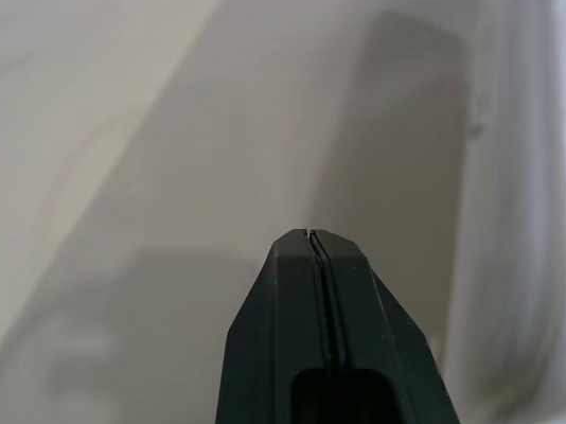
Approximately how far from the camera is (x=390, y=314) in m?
0.069

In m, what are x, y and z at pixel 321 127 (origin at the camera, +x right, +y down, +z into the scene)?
(0.020, -0.044, 0.219)

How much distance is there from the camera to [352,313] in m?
0.066

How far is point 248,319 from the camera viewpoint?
6.8 cm

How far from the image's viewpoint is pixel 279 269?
0.241 ft

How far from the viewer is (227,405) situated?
2.29 inches

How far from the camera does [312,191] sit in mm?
197

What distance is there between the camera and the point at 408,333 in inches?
2.64

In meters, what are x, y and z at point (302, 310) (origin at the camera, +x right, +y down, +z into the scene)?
(0.003, 0.016, 0.067)

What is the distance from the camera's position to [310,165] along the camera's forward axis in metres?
0.207

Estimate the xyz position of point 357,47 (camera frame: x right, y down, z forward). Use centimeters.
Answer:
(4.4, -9.7, 24.6)

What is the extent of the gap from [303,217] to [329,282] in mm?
117

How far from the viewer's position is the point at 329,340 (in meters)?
0.065
